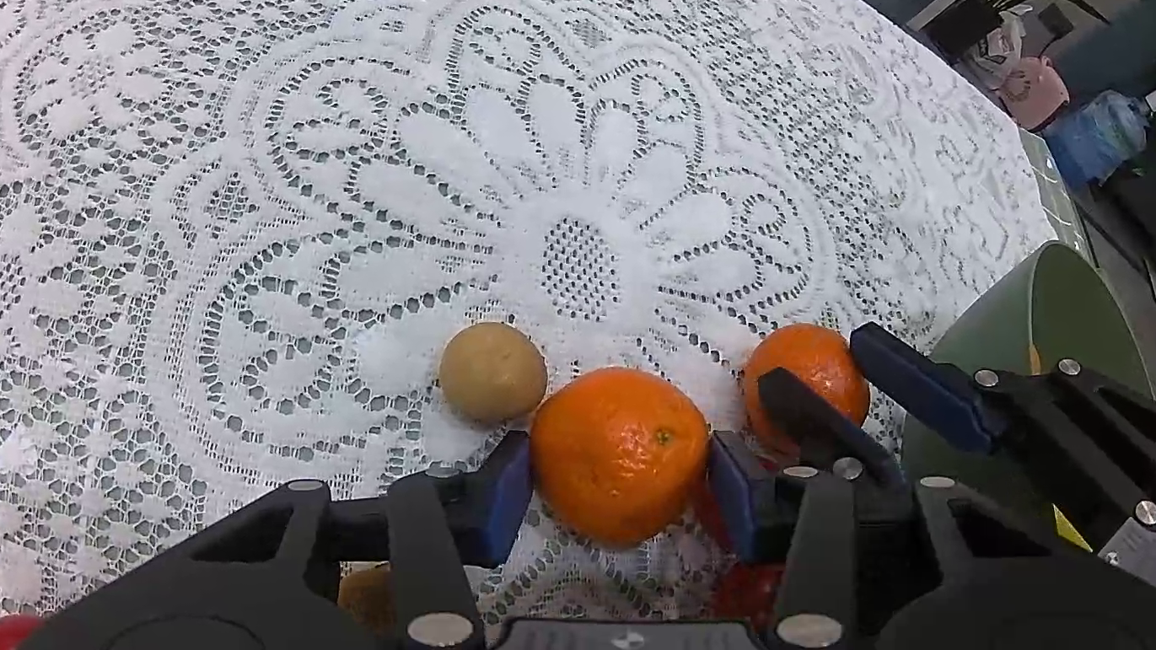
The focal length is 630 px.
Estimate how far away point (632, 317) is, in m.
0.20
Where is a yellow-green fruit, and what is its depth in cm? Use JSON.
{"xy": [495, 375], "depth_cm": 15.0}
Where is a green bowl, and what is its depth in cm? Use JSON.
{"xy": [1052, 307], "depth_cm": 26.2}
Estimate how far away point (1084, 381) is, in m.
0.14
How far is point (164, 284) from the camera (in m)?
0.13
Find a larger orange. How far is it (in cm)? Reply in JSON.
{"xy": [616, 443], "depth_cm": 13.7}
